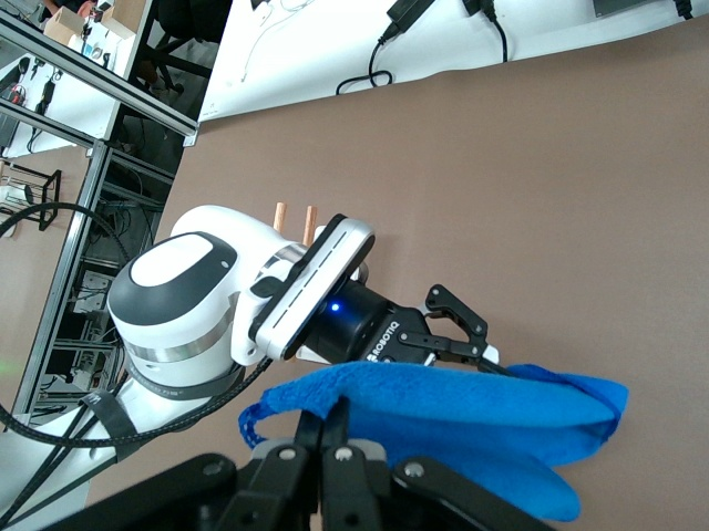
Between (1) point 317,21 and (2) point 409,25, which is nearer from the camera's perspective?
(2) point 409,25

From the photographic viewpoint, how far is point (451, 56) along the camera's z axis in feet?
2.42

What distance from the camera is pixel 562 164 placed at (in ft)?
1.90

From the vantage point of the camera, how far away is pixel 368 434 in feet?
0.54

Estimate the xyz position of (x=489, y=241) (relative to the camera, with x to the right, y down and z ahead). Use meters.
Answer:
(0.190, -0.037, 0.617)

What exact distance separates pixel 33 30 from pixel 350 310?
0.96m

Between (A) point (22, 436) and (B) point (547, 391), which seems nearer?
(B) point (547, 391)

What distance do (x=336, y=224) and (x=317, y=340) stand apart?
0.09m

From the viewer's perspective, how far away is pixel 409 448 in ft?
0.56

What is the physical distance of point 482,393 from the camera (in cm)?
16.7

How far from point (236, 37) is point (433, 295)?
1.13 meters

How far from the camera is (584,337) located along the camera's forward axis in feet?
1.69

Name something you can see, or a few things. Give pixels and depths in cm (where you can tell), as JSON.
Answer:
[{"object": "towel", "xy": [465, 415], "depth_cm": 16.5}, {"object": "loop tag", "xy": [254, 424]}]

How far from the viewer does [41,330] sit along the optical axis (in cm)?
153.1

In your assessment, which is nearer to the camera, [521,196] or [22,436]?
[22,436]

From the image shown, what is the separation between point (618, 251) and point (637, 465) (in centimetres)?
24.0

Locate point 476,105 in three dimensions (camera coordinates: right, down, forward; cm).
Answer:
(19.1, -25.9, 68.3)

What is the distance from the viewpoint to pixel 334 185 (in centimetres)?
83.4
